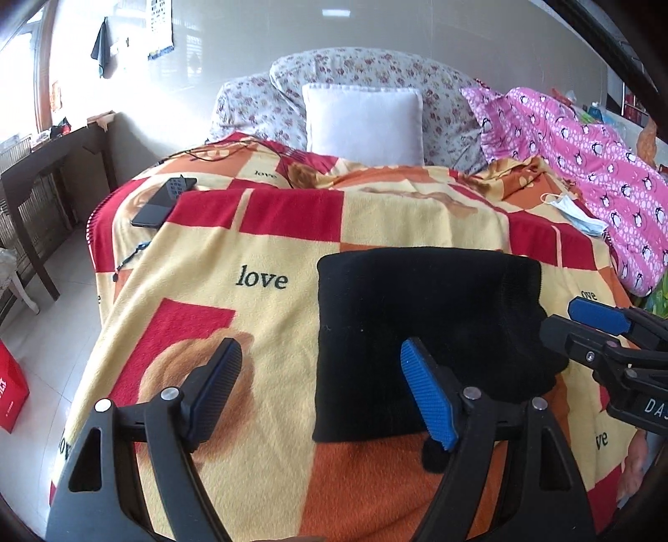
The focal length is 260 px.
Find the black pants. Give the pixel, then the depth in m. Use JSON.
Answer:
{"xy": [422, 325], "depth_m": 0.168}

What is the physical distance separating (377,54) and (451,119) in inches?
14.70

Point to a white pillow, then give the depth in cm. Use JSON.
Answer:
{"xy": [362, 123], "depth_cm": 67.6}

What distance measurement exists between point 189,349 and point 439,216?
0.308 meters

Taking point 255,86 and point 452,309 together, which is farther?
point 255,86

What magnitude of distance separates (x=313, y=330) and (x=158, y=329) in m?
0.150

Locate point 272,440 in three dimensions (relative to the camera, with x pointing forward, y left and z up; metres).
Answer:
(0.144, 0.032, -0.113)

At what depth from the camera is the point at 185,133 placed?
112.4 centimetres

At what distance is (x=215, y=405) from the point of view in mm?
78

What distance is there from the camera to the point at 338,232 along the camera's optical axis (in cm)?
28.8

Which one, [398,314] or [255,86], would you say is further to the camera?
[255,86]

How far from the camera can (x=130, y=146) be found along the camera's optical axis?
1.153 metres

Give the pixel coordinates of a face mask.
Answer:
[578,215]

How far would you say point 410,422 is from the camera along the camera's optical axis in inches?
4.50

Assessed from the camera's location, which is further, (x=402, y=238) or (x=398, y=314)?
(x=402, y=238)

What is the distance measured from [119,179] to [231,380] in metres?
1.922

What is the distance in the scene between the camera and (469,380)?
134mm

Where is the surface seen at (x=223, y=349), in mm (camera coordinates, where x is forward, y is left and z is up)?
(100, 41, -32)

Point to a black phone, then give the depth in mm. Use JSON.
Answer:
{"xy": [165, 202], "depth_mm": 411}

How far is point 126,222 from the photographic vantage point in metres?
0.398

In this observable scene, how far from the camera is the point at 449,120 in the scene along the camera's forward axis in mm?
760
